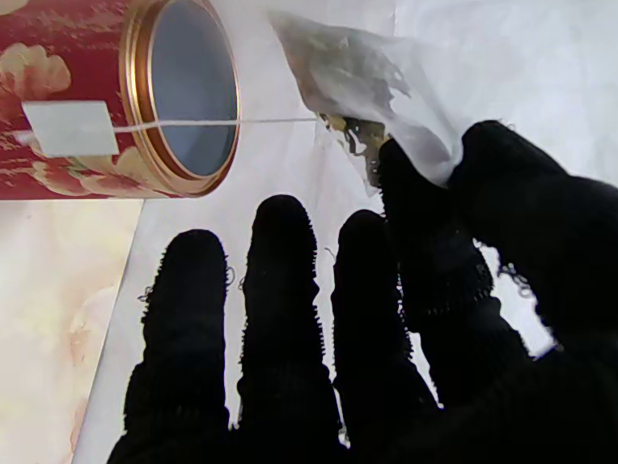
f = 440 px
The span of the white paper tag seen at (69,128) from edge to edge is 2.2 cm.
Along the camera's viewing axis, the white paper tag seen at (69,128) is 17.1 cm out.
